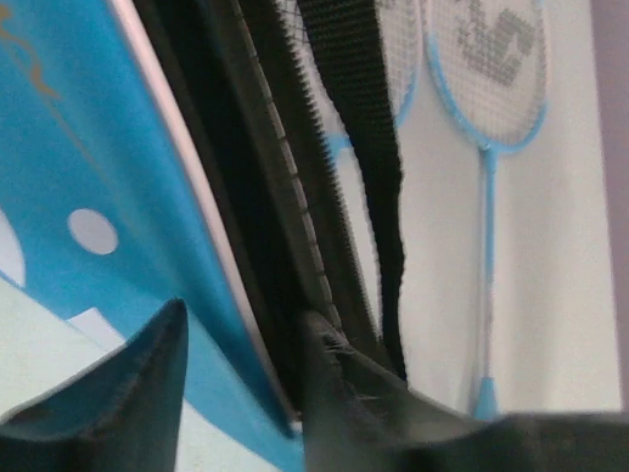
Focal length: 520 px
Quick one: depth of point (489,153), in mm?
Looks like 513 millimetres.

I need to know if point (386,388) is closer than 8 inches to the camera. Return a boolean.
true

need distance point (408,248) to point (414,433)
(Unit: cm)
Straight line: 37.1 centimetres.

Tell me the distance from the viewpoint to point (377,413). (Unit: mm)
78 millimetres or so.

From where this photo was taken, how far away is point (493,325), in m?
Maybe 0.502 metres.

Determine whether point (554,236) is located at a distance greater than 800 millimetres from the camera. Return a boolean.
false

